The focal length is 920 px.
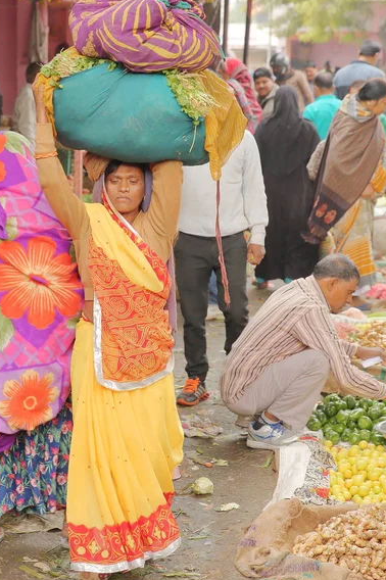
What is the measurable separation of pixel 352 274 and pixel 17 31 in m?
9.68

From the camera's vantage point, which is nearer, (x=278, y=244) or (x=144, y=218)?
(x=144, y=218)

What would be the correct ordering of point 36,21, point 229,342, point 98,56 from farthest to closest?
point 36,21 → point 229,342 → point 98,56

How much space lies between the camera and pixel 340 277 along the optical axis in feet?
17.0

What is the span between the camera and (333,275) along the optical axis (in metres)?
5.18

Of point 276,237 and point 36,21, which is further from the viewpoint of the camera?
point 36,21

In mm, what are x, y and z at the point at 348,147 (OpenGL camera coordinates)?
(1502, 1374, -8833)

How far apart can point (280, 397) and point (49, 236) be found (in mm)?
2106

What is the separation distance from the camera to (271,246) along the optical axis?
31.3ft

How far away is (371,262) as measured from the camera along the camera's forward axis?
9159 mm

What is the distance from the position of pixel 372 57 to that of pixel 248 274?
3525 millimetres

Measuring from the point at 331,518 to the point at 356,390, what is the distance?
38.3 inches

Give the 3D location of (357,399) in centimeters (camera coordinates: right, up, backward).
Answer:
(108, -72, -601)

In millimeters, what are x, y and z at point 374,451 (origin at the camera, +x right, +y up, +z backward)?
(1046, -934, -5292)

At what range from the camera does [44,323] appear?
3.87m

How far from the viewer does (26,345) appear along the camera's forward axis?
3.85m

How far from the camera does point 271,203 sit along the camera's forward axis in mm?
9498

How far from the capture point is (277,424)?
5411 millimetres

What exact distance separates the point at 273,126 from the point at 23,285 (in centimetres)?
589

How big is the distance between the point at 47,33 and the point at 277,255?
5678 mm

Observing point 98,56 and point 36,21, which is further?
point 36,21

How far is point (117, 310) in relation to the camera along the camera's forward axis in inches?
145

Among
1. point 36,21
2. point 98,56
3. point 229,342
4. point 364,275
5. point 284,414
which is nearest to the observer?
point 98,56
